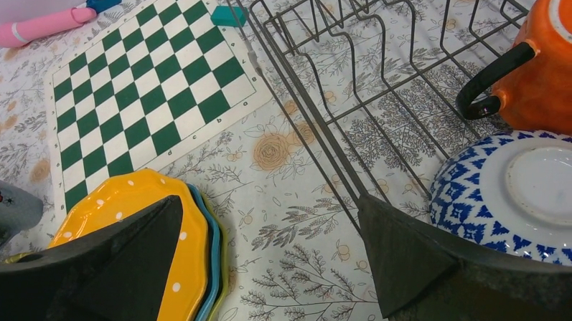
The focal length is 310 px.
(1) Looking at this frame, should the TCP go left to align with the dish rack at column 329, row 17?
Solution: no
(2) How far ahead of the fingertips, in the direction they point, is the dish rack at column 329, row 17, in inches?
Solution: 12.0 in
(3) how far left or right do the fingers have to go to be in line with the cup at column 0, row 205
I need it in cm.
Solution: left 32.3 cm
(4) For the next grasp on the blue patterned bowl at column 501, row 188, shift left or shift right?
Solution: right
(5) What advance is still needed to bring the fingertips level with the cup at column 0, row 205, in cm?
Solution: 11.6 cm
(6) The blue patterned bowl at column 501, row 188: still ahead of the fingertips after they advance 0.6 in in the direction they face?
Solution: yes
